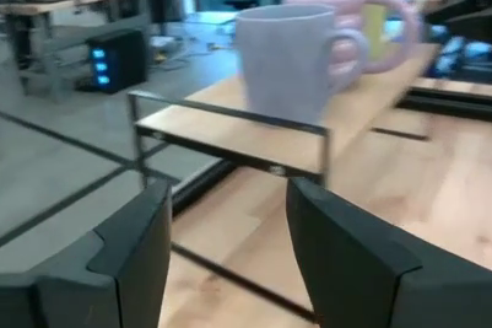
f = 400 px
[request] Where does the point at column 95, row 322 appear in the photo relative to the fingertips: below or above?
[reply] The point at column 95, row 322 appears below the fingertips in the photo.
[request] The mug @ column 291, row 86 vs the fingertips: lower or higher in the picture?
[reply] In the picture, the mug @ column 291, row 86 appears higher than the fingertips.
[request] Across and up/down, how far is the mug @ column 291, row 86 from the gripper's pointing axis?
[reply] You'd move 7.4 cm to the right and 2.7 cm down.
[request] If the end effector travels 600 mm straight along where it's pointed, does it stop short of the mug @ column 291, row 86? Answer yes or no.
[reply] No.
